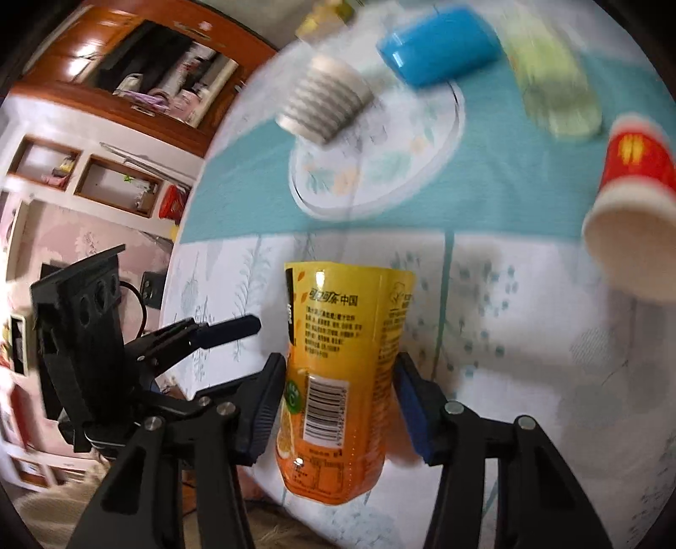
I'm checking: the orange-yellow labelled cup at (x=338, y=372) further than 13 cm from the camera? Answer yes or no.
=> no
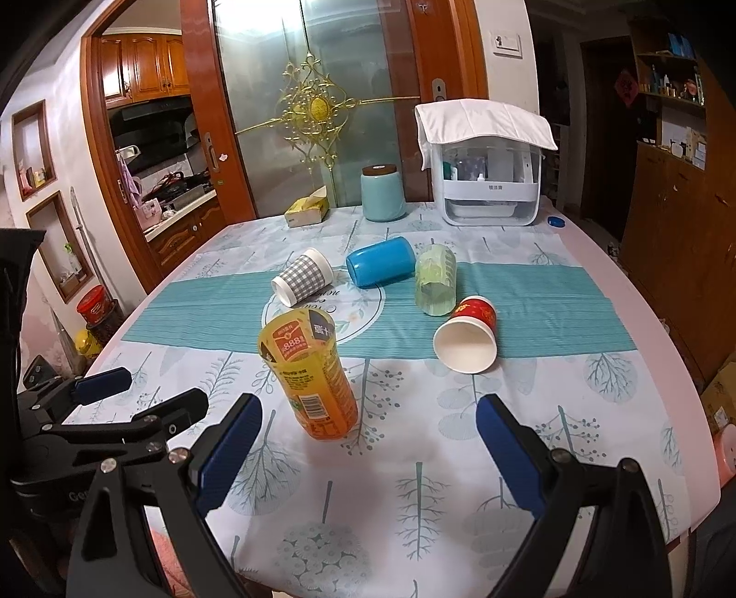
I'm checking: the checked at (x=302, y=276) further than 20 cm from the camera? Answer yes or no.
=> yes
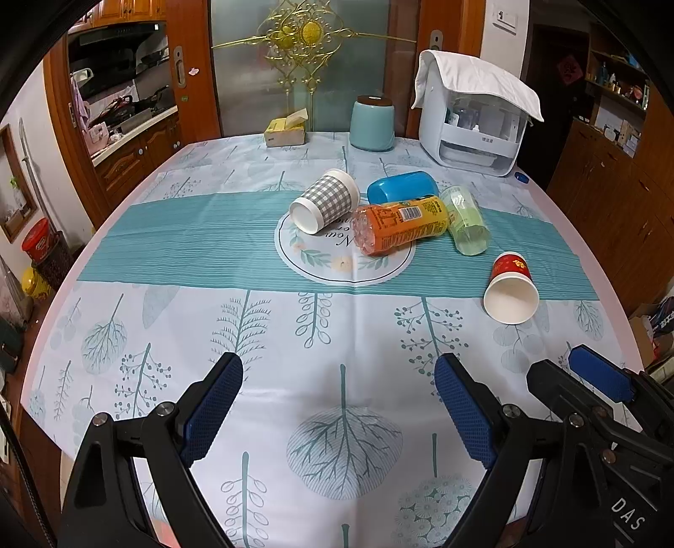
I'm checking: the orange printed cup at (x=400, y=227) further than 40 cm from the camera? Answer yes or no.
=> no
